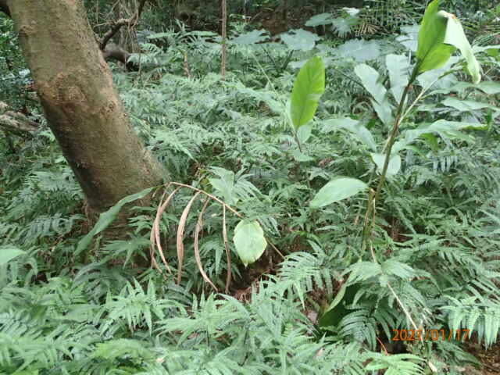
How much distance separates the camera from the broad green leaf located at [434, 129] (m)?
Somewhere near 2.148 m.
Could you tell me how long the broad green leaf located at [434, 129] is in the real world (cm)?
38.0 cm end to end.
